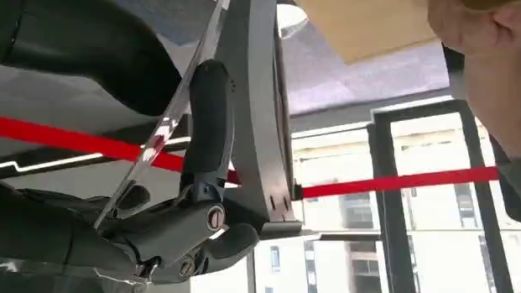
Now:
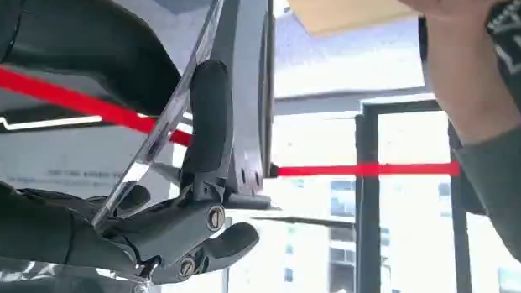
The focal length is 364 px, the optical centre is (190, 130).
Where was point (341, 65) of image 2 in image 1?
[347, 76]
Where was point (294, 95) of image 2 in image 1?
[301, 110]
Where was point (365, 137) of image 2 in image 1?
[379, 146]
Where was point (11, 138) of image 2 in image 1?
[22, 179]
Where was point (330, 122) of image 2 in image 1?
[343, 134]
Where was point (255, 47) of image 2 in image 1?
[266, 71]
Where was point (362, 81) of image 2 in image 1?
[368, 90]
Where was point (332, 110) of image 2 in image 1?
[343, 122]
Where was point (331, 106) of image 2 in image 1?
[342, 118]
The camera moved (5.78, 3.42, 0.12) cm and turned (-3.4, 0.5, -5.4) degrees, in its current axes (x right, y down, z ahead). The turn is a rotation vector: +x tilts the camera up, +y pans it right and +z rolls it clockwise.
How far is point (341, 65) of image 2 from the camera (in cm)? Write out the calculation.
Match in image 1: (347, 76)
Lens distortion: small
Without the rotation = (347, 76) rotated by (3.4, -0.5, 5.4) degrees = (350, 69)
Shift in x = 350 − 341 = 9 px, too small to triangulate
Depth ≈ 246.8 cm
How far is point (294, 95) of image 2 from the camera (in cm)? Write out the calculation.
Match in image 1: (301, 110)
Lens distortion: small
Without the rotation = (301, 110) rotated by (3.4, -0.5, 5.4) degrees = (300, 99)
Shift in x = 300 − 294 = 6 px, too small to triangulate
Depth ≈ 318.1 cm
